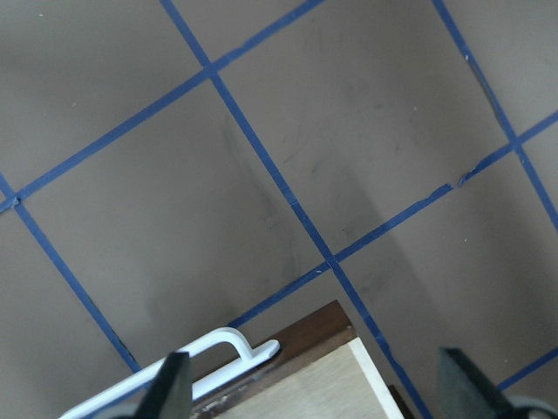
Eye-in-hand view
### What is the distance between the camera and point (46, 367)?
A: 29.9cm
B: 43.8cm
B

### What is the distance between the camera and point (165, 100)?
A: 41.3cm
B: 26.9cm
A

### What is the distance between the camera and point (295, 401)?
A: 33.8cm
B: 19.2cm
A

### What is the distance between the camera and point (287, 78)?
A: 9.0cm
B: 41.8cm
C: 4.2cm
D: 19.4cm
B

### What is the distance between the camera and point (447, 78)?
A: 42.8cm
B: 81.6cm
A

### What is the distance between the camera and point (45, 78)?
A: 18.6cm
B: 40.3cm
B

